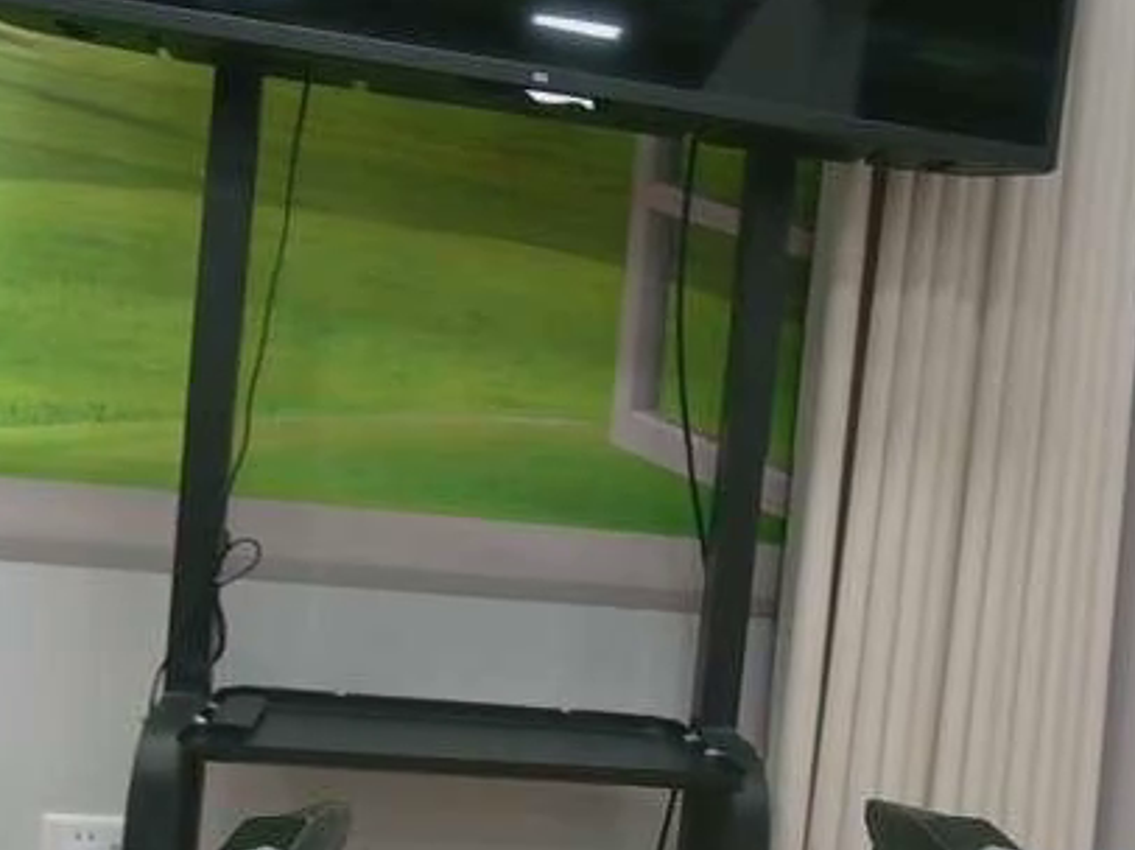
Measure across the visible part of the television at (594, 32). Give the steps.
Real span ≈ 87.9 cm
Opposite edges: (65, 32), (1069, 32)
Span in the image = 1069 - 65 = 1004 px
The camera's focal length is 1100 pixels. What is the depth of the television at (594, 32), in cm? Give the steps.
Distance from the camera = focal length × real span / span in the image = 1100 × 87.9 / 1004 = 96.3 cm
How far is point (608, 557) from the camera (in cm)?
121.7
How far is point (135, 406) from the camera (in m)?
1.107
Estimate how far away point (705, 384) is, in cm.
122.1
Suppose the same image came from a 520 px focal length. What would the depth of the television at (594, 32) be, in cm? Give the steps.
Distance from the camera = focal length × real span / span in the image = 520 × 87.9 / 1004 = 45.5 cm
